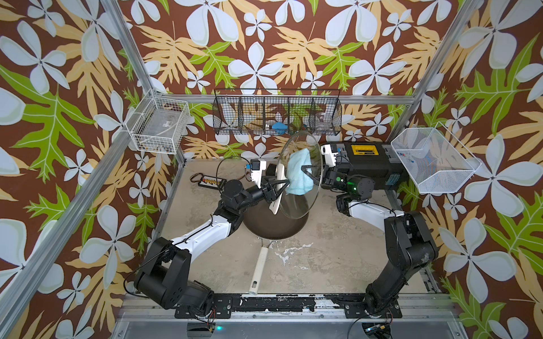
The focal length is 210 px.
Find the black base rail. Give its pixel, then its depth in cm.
(219, 306), 75.3 cm
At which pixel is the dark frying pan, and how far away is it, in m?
(269, 226), 0.907 m
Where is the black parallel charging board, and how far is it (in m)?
(207, 181), 1.108 m
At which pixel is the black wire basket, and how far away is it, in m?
(265, 112), 0.986 m
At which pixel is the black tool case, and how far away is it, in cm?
(380, 160), 99.9 cm
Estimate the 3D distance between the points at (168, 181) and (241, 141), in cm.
45.6
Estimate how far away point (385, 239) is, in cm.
52.8
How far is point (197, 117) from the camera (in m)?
1.045
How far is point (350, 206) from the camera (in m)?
0.682
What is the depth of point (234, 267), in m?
0.849
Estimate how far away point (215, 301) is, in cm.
77.0
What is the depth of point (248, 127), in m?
1.110
